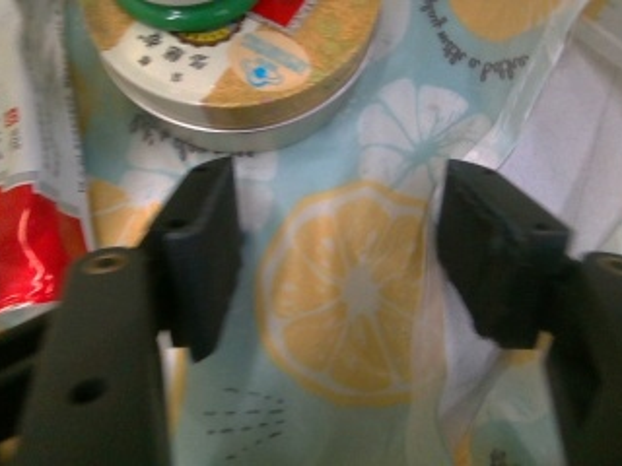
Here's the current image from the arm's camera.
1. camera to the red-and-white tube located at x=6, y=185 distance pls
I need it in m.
0.089m.
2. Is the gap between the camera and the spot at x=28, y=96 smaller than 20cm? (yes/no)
Yes.
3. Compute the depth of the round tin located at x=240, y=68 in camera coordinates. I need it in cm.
9.3cm.
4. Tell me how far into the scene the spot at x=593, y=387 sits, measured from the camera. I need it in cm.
6.3cm.
